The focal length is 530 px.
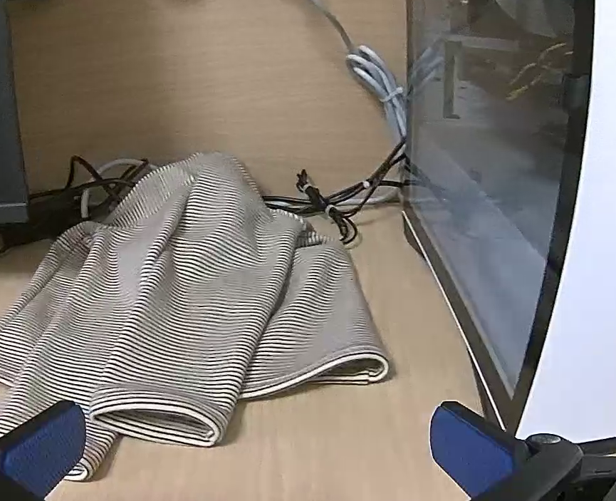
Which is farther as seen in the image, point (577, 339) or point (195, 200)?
point (195, 200)

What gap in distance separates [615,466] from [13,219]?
0.498 meters

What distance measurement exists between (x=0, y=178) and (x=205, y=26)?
0.943 ft

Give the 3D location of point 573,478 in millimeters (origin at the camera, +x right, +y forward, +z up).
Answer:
(47, 79, -39)

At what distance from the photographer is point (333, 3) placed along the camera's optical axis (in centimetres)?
55.1

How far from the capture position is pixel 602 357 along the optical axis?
22.0 cm

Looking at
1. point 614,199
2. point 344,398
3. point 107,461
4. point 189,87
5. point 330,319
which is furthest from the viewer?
point 189,87

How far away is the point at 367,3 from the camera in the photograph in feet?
1.798

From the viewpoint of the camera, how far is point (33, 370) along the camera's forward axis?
13.62 inches

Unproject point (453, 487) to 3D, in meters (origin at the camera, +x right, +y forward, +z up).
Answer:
(0.089, 0.287, -0.138)

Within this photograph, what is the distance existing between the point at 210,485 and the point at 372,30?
48.8cm

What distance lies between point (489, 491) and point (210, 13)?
1.949 feet

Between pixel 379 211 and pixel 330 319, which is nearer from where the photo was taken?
pixel 330 319

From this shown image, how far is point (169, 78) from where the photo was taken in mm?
598

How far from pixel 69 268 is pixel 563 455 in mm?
483

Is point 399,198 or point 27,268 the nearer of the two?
point 27,268

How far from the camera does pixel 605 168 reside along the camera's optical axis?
7.20 inches

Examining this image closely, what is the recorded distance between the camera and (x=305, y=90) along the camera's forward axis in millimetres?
598

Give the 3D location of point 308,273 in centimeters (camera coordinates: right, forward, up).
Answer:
(0.0, 46.1, -2.0)

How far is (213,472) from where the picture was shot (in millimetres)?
298

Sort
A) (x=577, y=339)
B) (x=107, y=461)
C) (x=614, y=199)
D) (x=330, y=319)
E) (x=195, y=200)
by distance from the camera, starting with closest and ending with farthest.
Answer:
(x=614, y=199) < (x=577, y=339) < (x=107, y=461) < (x=330, y=319) < (x=195, y=200)

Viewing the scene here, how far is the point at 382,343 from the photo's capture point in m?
0.418

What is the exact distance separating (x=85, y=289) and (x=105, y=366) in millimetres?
99
